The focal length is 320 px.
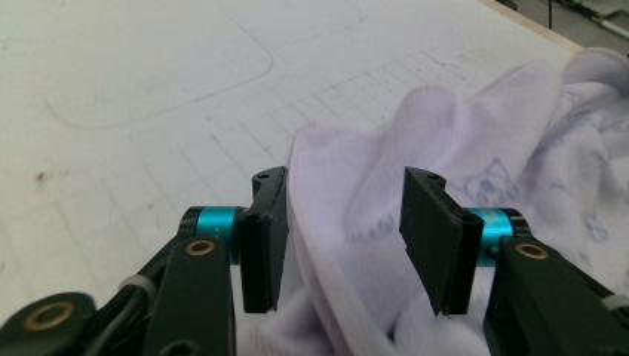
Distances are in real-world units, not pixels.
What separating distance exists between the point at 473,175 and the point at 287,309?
4.94 inches

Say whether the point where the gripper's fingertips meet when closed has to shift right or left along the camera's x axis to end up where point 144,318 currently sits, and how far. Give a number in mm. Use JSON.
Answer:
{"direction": "left", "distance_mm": 43}

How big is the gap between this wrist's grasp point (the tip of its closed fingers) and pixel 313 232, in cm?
4.1

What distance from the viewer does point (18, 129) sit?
0.16m

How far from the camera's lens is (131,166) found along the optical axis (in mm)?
160

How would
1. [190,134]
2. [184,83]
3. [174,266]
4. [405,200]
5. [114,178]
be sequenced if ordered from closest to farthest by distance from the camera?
[174,266], [405,200], [114,178], [190,134], [184,83]

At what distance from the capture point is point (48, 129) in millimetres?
164

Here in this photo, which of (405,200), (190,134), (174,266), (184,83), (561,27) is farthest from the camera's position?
(561,27)

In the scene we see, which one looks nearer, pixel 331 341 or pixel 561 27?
pixel 331 341

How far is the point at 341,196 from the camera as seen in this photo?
169 mm

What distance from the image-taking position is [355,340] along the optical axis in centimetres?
10.1

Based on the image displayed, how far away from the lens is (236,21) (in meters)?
0.27

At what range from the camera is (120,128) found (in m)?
0.17

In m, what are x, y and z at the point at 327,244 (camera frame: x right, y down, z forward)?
(0.006, 0.030, 0.145)

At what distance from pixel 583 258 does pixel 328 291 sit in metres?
0.14

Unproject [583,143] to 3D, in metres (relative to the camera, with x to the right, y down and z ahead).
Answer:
(0.169, -0.021, 0.199)

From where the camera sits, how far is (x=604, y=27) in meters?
2.41

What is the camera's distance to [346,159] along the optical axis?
183 millimetres

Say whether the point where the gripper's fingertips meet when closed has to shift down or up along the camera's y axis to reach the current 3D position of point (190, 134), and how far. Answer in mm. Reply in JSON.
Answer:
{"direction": "up", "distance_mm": 31}

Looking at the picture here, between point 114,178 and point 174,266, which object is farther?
point 114,178

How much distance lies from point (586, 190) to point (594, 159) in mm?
22

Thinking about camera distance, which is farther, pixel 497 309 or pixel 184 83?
pixel 184 83

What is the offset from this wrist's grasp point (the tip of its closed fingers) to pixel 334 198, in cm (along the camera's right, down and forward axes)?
(0.0, 0.4, 5.5)

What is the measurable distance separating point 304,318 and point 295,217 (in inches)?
1.93

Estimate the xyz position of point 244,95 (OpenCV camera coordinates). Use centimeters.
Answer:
(-4.5, -5.3, 21.0)

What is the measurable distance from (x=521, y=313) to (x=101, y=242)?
149mm
